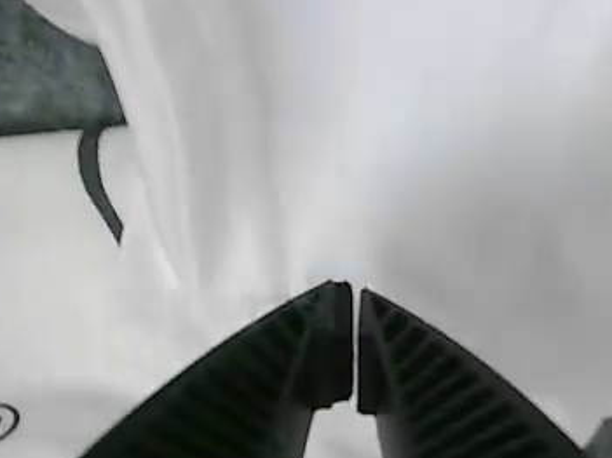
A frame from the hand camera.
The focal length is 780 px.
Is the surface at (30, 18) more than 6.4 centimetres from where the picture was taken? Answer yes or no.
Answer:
Yes
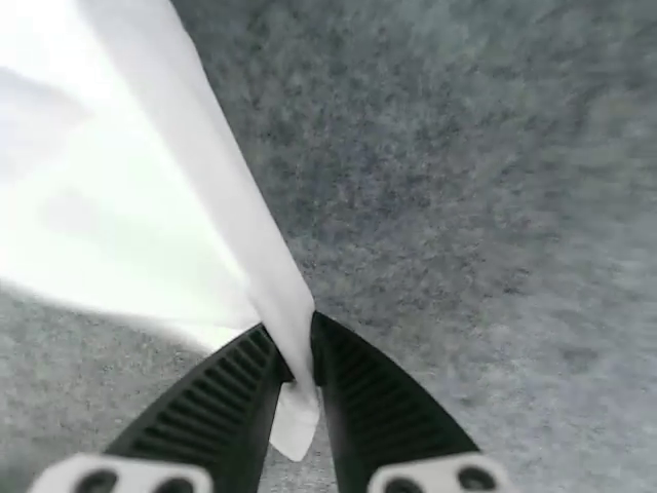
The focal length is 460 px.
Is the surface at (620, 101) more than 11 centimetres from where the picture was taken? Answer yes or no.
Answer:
Yes
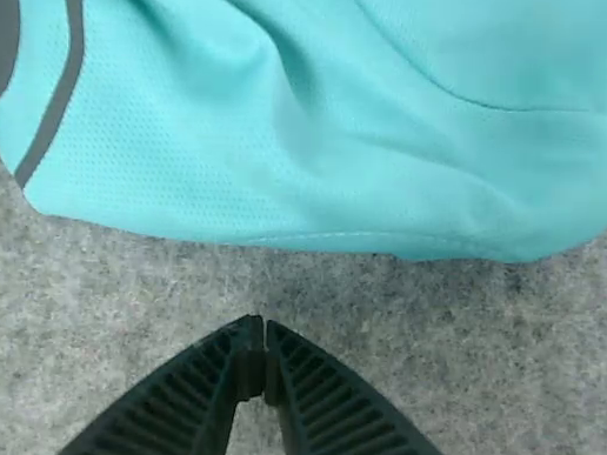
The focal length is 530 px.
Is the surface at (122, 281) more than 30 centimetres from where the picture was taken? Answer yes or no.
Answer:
No
